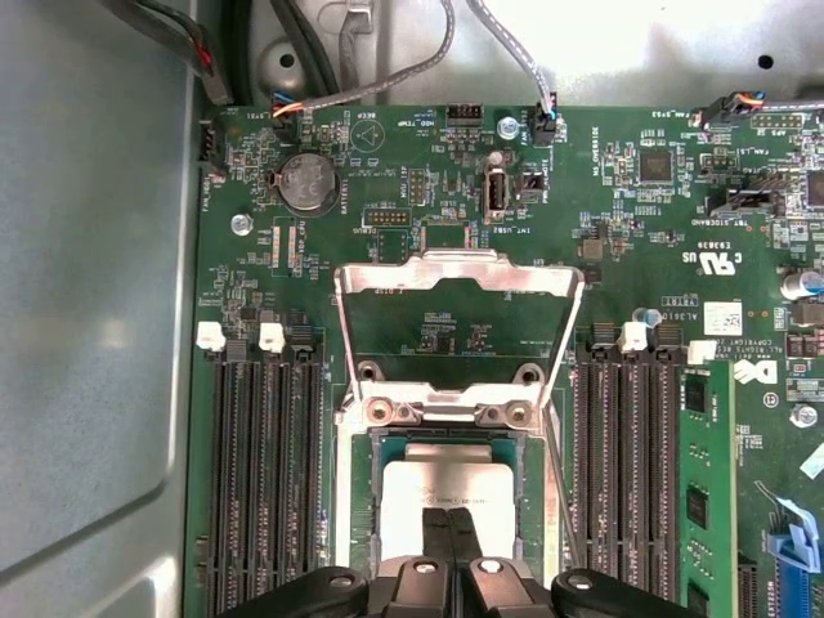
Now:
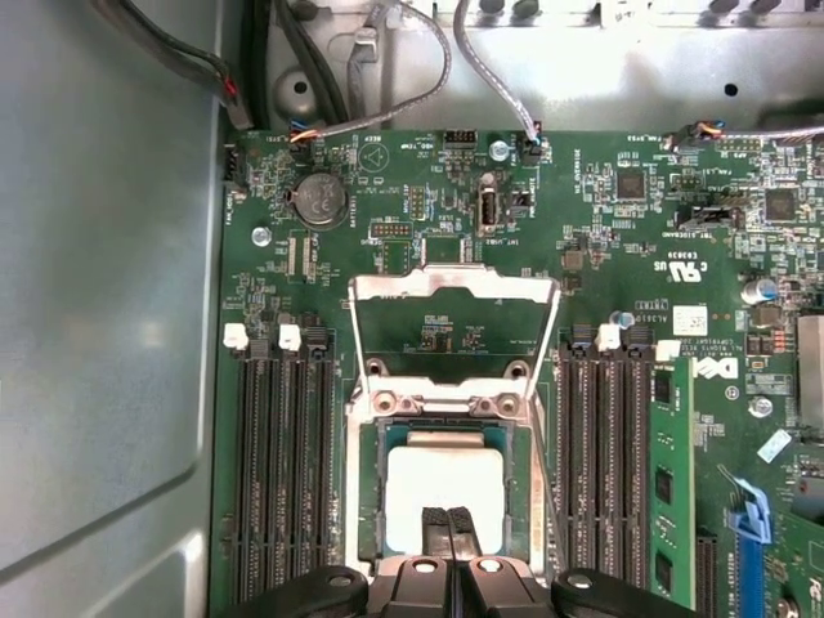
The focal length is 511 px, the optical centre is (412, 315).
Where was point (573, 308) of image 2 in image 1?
[592, 304]
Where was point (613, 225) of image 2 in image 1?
[636, 212]
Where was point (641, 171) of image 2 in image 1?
[668, 151]
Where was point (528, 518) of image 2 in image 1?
[541, 541]
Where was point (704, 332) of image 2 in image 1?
[739, 332]
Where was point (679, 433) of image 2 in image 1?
[716, 447]
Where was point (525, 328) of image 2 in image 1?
[538, 327]
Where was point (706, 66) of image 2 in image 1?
[738, 35]
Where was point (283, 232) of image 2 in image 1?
[266, 219]
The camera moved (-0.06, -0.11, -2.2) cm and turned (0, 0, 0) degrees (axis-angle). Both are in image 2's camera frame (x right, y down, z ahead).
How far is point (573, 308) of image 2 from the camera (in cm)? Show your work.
Match in image 1: (592, 304)
Lens distortion: small
With the camera's turn undone = (592, 304) rotated by (0, 0, 0) degrees = (592, 304)
Parallax in x = 592 − 573 = 19 px
Pixels from centre = 592 − 412 = 180 px
Depth = (focal length × move right − pixels from centre × move ahead) ÷ parallax = (511 × (-0.06) − 180 × (-2.2)) ÷ 19 = (-30.66 − (-396)) ÷ 19 = 365.34 ÷ 19 = 19.2 cm
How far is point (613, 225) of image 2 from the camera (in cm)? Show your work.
Match in image 1: (636, 212)
Lens distortion: small
With the camera's turn undone = (636, 212) rotated by (0, 0, 0) degrees = (636, 212)
Parallax in x = 636 − 613 = 23 px
Pixels from centre = 636 − 412 = 224 px
Depth = (focal length × move right − pixels from centre × move ahead) ÷ parallax = (511 × (-0.06) − 224 × (-2.2)) ÷ 23 = (-30.66 − (-492.8)) ÷ 23 = 462.14 ÷ 23 = 20.1 cm
